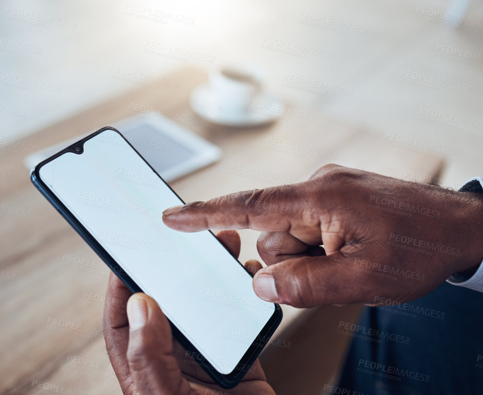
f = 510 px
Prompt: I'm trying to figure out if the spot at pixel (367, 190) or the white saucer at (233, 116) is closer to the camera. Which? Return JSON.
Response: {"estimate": "spot at pixel (367, 190)"}

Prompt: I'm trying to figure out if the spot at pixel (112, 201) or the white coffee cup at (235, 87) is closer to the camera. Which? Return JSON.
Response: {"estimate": "spot at pixel (112, 201)"}

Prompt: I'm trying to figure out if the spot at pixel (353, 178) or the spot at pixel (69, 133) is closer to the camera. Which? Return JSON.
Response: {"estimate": "spot at pixel (353, 178)"}

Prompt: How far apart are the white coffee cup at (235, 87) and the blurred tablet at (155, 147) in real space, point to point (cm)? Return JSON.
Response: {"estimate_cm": 16.0}

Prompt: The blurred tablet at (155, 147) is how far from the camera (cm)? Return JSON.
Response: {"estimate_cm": 72.5}

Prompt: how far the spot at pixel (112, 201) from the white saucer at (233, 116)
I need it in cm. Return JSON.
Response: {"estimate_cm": 32.6}

